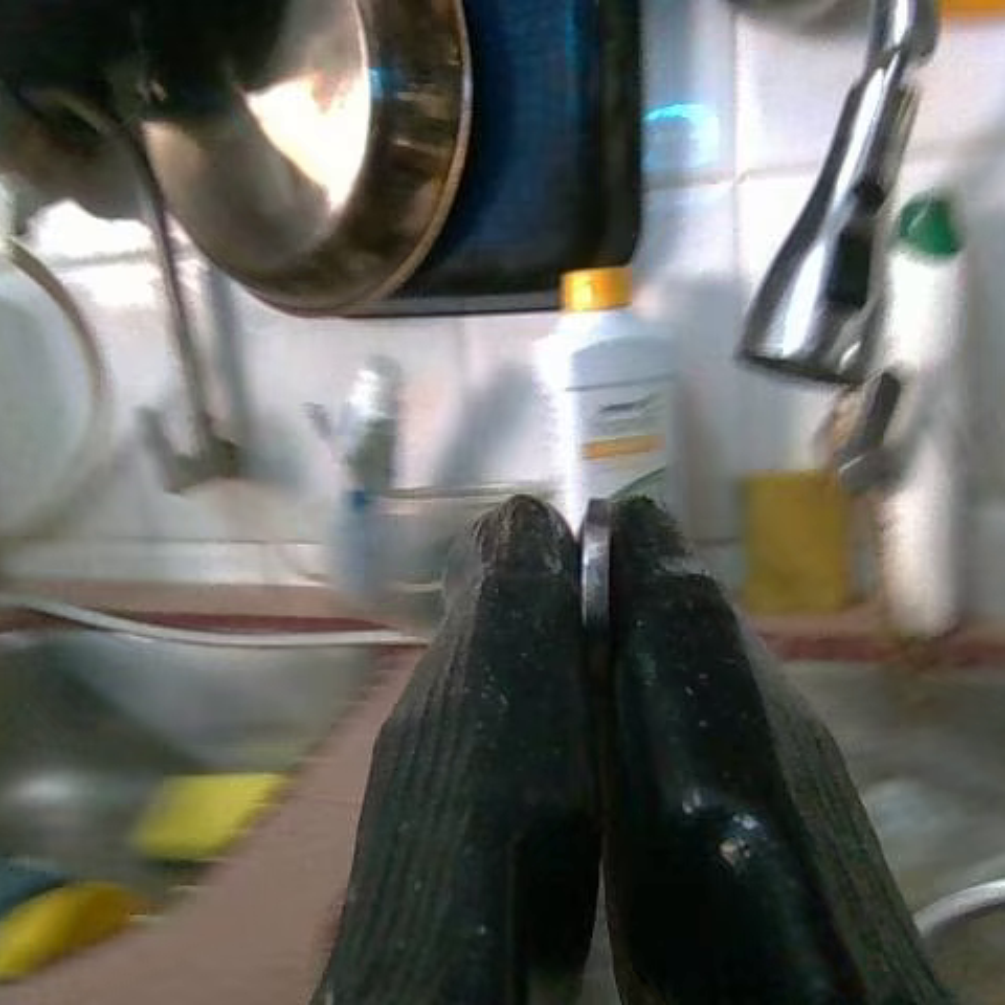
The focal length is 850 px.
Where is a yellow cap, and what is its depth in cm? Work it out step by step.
Position in the image: (589, 287)
Edges: (561, 291), (630, 287)
Apparent size = √((630 - 561)² + (291 - 287)²) = 69 px
Actual size ≈ 4.0 cm
Depth = focal length × actual size / apparent size = 850 × 4.0 / 69 = 49.3 cm
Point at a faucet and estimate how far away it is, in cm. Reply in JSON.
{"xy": [813, 319], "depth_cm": 30.5}
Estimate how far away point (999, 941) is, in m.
0.389
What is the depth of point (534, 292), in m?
0.542
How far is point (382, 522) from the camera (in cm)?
53.1
